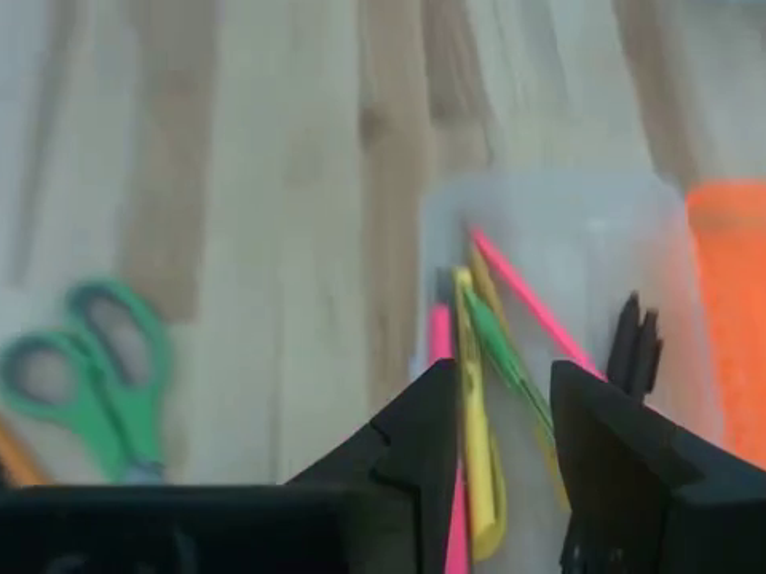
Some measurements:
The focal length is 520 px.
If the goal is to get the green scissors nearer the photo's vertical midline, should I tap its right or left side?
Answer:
left
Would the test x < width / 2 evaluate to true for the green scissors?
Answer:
yes
